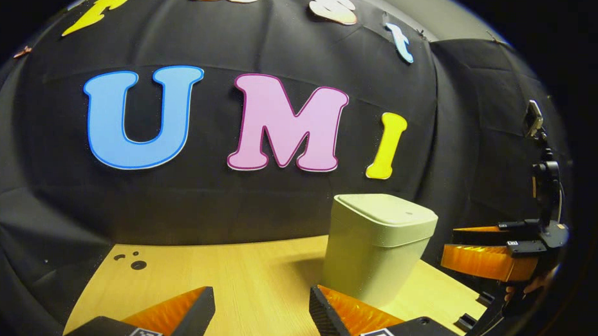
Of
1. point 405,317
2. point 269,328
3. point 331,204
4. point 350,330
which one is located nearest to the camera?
point 350,330

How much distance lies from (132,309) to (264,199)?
519 mm

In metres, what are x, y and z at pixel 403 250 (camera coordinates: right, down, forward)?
(0.221, 0.172, 0.349)

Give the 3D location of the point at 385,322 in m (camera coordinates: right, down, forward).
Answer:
(0.056, 0.092, 0.078)

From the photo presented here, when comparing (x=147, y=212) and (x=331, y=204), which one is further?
(x=331, y=204)

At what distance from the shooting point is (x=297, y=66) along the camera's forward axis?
0.550 meters

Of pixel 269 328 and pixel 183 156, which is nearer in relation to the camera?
pixel 269 328

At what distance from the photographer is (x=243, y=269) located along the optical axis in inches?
19.97

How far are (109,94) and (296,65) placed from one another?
0.520m

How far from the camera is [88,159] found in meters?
0.334

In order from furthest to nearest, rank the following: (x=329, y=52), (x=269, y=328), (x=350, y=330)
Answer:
1. (x=329, y=52)
2. (x=269, y=328)
3. (x=350, y=330)

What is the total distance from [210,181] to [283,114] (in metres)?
0.295

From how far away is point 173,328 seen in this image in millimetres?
59

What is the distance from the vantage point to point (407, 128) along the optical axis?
0.800 meters

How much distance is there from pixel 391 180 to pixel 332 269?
21.60 inches

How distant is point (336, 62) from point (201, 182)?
605 millimetres

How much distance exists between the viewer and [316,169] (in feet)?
2.130

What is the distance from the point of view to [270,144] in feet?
1.876

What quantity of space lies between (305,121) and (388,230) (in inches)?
16.13

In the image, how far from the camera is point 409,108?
0.780m

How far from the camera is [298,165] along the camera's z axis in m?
0.623

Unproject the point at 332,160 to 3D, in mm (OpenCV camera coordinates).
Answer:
(108, -29, 662)

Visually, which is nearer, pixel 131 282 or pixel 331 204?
pixel 131 282
